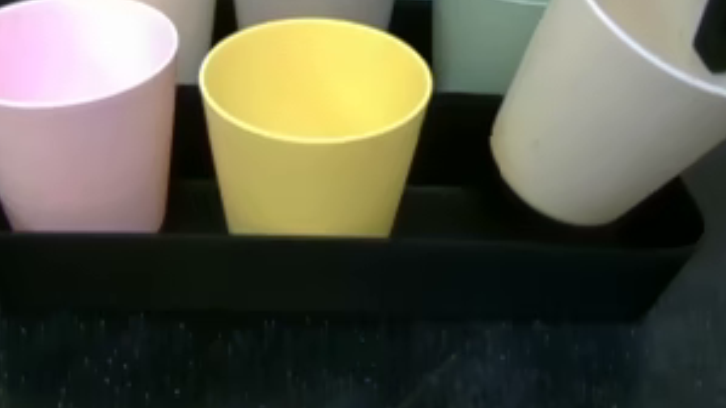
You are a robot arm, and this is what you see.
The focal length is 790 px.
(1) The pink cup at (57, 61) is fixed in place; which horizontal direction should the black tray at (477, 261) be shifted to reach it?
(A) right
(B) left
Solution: (B) left
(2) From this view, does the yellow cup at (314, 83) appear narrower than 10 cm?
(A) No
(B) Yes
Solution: (B) Yes
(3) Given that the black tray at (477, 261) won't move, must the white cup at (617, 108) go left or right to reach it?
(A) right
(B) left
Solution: (B) left
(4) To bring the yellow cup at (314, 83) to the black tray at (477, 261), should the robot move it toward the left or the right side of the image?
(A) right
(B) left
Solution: (A) right
